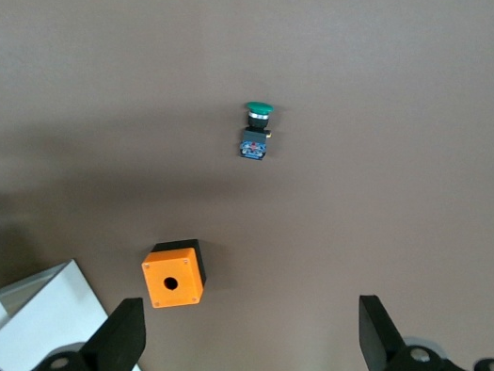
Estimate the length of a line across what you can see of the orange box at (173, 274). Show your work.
Physical size: about 9.9 cm
Edge pixels: (169, 242), (178, 305)
Apparent size = sqrt((178 - 169)^2 + (305 - 242)^2) = 64 px
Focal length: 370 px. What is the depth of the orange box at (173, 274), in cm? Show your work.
Distance = focal length * physical size / apparent size = 370 * 9.9 / 64 = 57.2 cm
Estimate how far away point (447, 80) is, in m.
0.520
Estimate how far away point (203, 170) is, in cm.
56.0
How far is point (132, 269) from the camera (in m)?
0.606
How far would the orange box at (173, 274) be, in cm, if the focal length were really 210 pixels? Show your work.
Distance = focal length * physical size / apparent size = 210 * 9.9 / 64 = 32.5 cm
